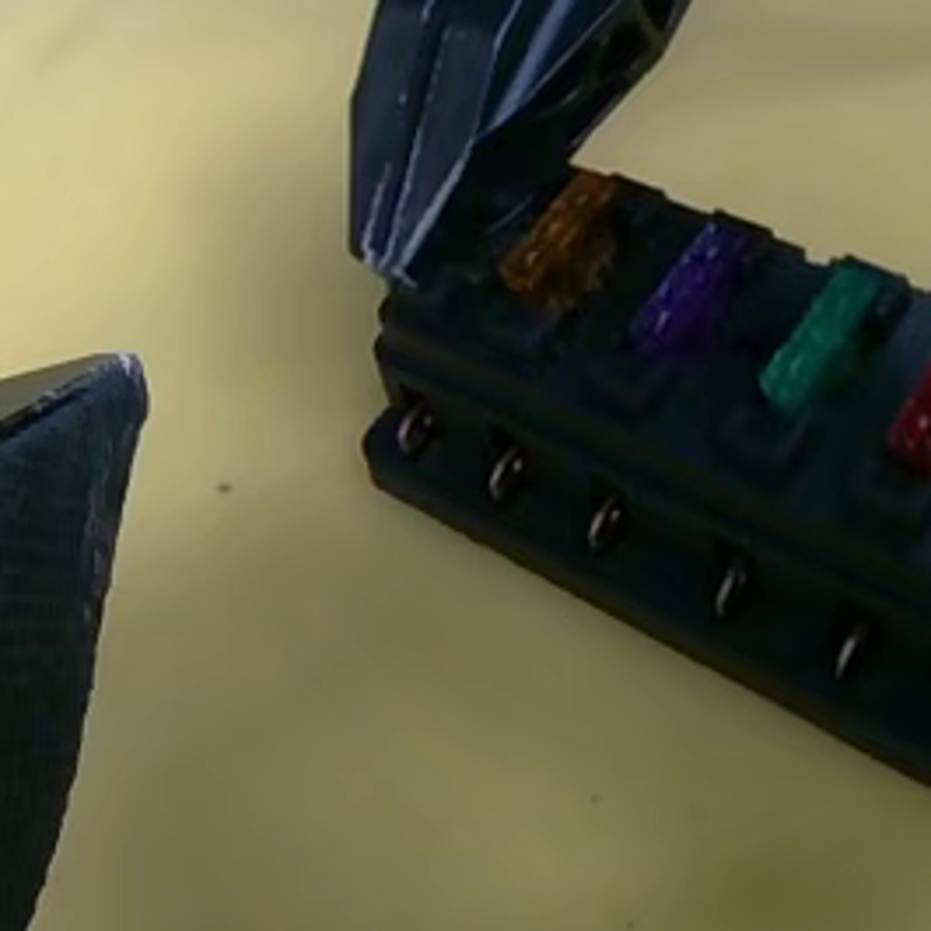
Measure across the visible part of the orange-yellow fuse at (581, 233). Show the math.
Actual size ≈ 1.7 cm
Opposite edges: (527, 300), (613, 195)
Size in pixels = √((613 − 527)² + (300 − 195)²) = 136 px
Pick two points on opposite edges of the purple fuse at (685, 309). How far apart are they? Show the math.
Actual size ≈ 1.9 cm
Opposite edges: (652, 360), (737, 232)
Size in pixels = √((737 − 652)² + (360 − 232)²) = 154 px
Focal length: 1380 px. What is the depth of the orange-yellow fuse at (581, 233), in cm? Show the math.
Distance = focal length × actual size ÷ size in pixels = 1380 × 1.7 ÷ 136 = 17.2 cm
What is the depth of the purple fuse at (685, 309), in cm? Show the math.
Distance = focal length × actual size ÷ size in pixels = 1380 × 1.9 ÷ 154 = 17.0 cm
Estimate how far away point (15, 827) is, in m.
0.08
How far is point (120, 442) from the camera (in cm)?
9.8
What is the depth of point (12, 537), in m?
0.08
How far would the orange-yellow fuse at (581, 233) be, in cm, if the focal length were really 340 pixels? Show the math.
Distance = focal length × actual size ÷ size in pixels = 340 × 1.7 ÷ 136 = 4.2 cm
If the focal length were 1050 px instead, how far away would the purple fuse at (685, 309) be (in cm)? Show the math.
Distance = focal length × actual size ÷ size in pixels = 1050 × 1.9 ÷ 154 = 13.0 cm
